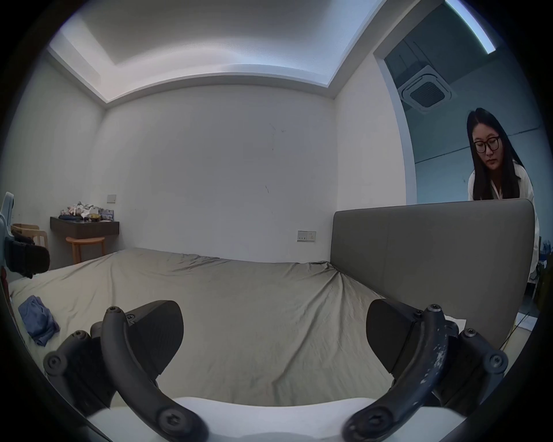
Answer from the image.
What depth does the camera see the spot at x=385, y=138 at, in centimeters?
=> Roughly 81.7 centimeters
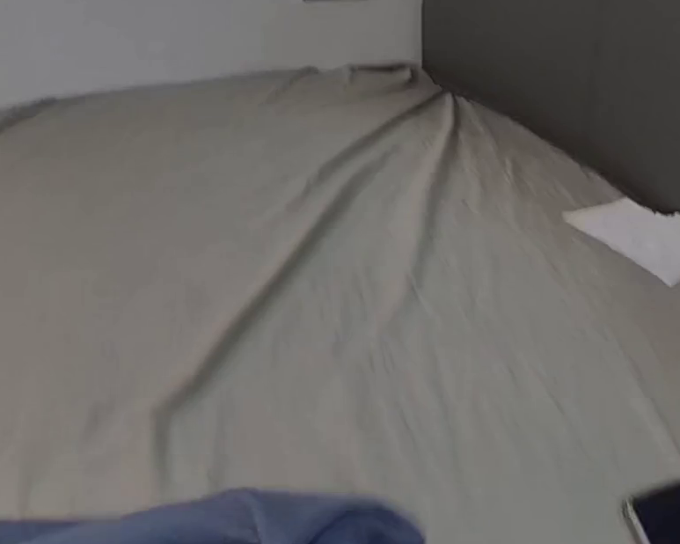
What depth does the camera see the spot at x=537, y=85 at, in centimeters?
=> Roughly 85.1 centimeters
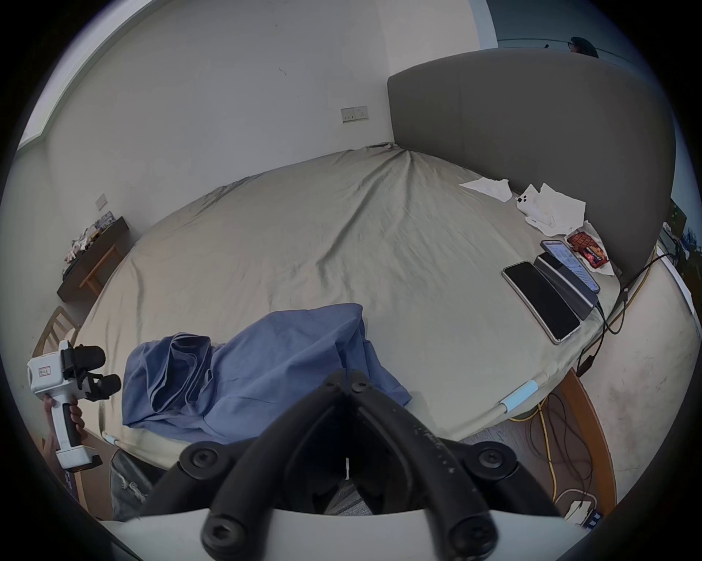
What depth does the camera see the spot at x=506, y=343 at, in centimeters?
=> Roughly 21.2 centimeters
